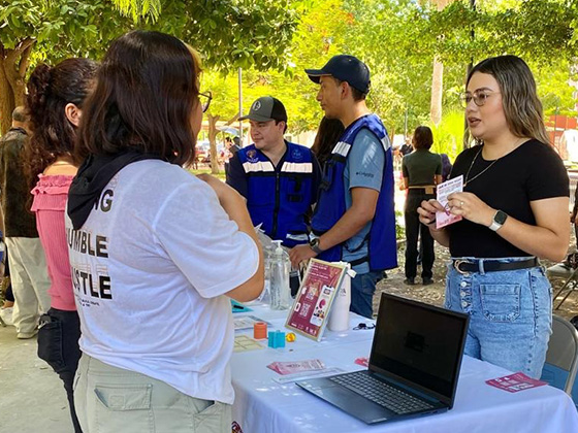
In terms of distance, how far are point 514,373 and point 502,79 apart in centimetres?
103

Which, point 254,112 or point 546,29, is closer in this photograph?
point 254,112

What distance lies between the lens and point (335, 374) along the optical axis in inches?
79.5

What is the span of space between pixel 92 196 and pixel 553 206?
1554mm

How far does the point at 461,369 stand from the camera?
6.72 ft

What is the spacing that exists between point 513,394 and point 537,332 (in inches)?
18.1

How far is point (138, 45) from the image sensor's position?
1.46m

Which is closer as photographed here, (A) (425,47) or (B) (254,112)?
(B) (254,112)

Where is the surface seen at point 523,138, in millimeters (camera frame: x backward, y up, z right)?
(-2308, 283, 853)

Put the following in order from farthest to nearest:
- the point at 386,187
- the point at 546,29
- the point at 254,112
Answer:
the point at 546,29, the point at 254,112, the point at 386,187

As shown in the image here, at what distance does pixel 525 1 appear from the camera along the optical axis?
9.41 metres

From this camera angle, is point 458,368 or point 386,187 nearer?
point 458,368

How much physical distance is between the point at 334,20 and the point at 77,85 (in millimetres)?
17037

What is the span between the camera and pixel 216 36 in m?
5.91

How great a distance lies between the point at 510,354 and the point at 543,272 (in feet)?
1.11

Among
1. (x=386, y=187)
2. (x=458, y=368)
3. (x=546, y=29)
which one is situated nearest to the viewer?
(x=458, y=368)

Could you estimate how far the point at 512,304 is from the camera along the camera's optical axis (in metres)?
2.23

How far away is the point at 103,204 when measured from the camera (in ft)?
4.73

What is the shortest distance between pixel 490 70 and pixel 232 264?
1397 millimetres

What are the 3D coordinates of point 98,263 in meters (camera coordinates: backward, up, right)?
(-1.46, -0.11, -0.44)

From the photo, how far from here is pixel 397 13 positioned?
16.5 m

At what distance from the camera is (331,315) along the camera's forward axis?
2.53 meters

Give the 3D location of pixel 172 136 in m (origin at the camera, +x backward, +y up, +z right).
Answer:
(-1.46, 0.19, -0.27)
